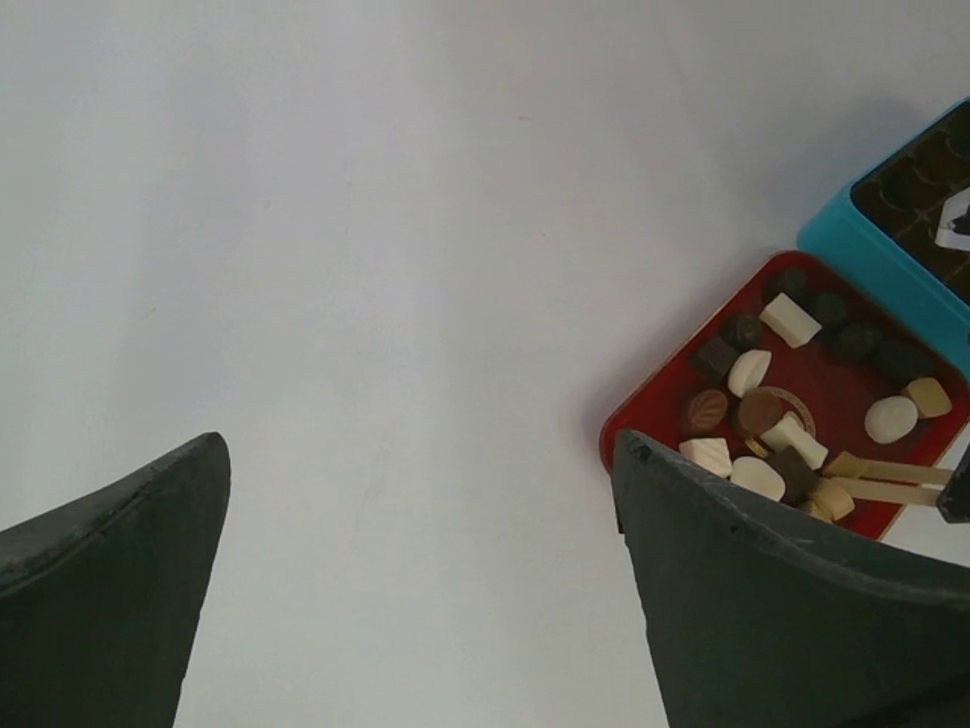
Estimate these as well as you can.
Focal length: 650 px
<question>To push the red tray at <835, 387> off the nearer of the photo's left and right edges, which side of it do I poke, left or right?
A) left B) right</question>
<answer>A</answer>
<question>Pushing it toward the image centre, which direction does the chocolate at <705, 408> go: right or left?
A) right B) left</question>
<answer>B</answer>
